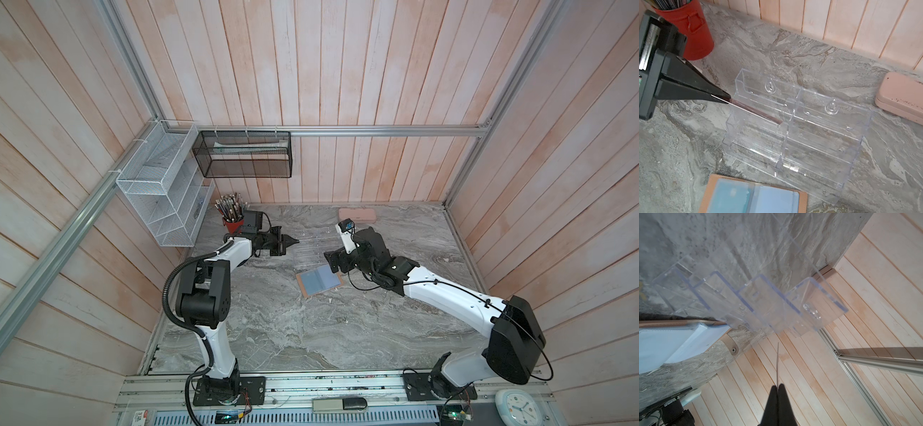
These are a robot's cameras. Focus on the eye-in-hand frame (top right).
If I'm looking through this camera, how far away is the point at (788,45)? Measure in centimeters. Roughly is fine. 48
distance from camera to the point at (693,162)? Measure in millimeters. 321
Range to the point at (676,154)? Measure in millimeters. 330
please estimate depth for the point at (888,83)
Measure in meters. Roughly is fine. 0.36
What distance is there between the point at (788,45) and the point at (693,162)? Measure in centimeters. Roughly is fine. 33
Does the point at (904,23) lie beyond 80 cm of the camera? No
